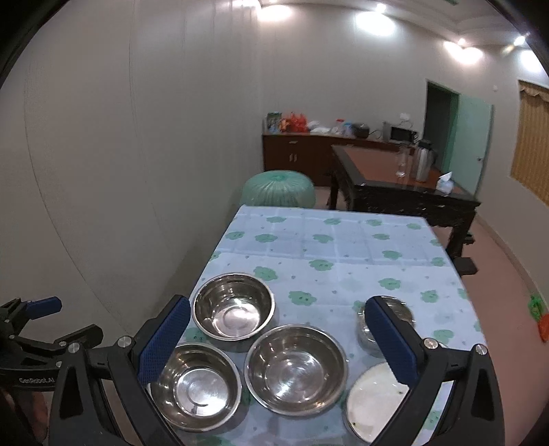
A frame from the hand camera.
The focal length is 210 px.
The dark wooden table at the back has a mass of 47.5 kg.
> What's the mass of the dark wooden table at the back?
The dark wooden table has a mass of 47.5 kg.
> Depth to point <216, 402>, please. In centimeters, please. No need to be exact. Leave out the unit.
28
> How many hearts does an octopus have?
Three hearts
> Would point <291, 140> be more than 200cm from the camera in this shot?
yep
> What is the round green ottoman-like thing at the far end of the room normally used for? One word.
Sitting
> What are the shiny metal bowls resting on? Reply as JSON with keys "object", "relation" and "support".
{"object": "metal bowls", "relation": "on", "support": "table with a patterned cover"}
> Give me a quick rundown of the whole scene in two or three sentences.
A table with a green-patterned white cover holds several shiny metal bowls and a white dish, with blue and black gripper fingers in the foreground. Behind it are a round green seat, a dark wooden table and a dark cabinet with assorted items on top. The room has pale walls, bright ceiling lights and an open door at the back right.
> distance from camera to point <154, 393>, in centimeters? No need to be exact. Leave out the unit.
25
